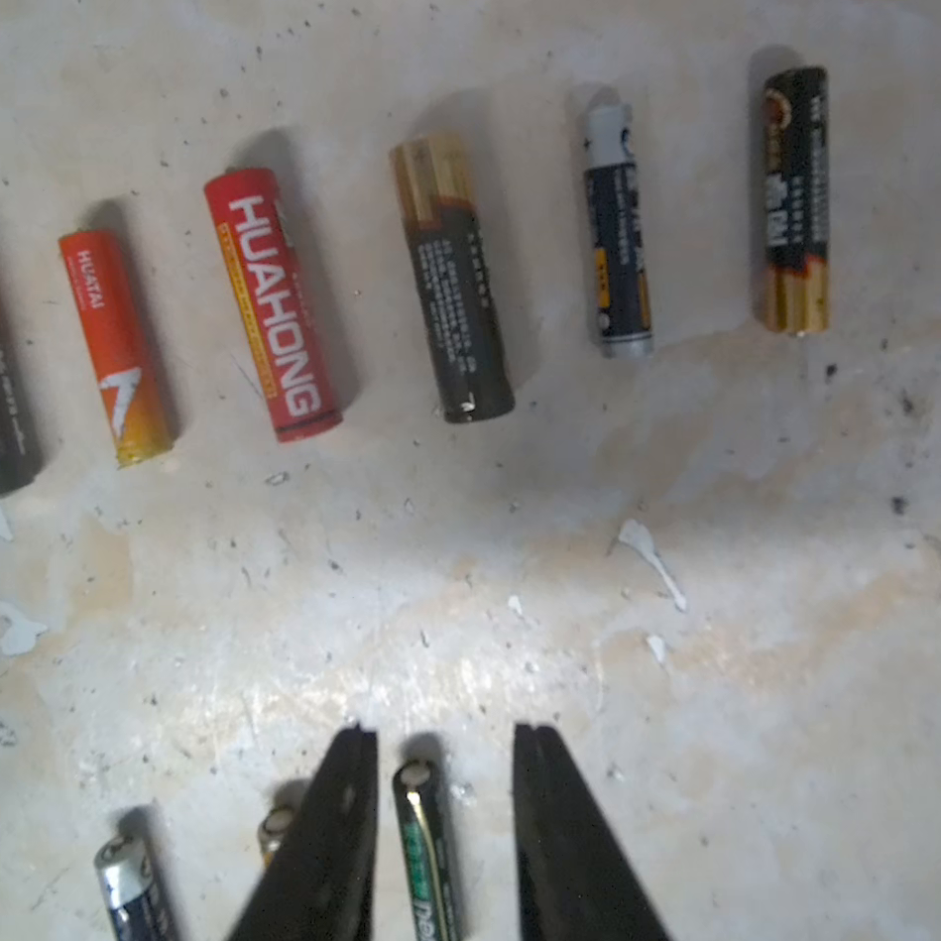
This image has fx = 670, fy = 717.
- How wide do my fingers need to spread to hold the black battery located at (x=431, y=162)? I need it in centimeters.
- 1.3 cm
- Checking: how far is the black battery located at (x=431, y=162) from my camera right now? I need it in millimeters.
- 118 mm
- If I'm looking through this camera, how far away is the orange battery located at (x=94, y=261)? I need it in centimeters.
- 12.7 cm
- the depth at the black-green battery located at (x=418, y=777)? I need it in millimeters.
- 138 mm
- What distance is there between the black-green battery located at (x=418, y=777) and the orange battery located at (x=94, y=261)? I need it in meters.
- 0.117 m
